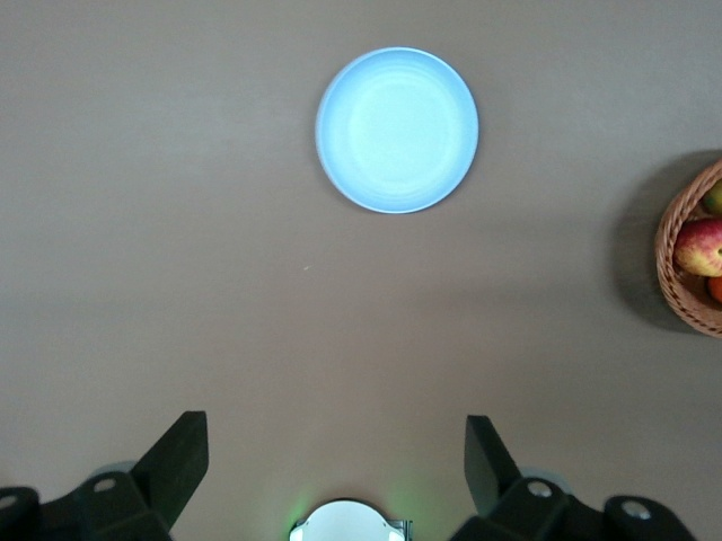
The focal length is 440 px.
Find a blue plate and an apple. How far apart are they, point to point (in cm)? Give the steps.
Blue plate: pixel (397, 130), depth ≈ 56.1 cm
Apple: pixel (700, 246), depth ≈ 51.6 cm
Difference across the image ≈ 38.8 cm
Depth difference = 56.1 − 51.6 = 4.5 cm
Total distance = √(difference across the image² + depth difference²) = √(38.8² + 4.5²) = 39.1 cm
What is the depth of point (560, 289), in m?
0.608
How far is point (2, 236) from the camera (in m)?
0.625
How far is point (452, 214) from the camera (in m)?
0.589
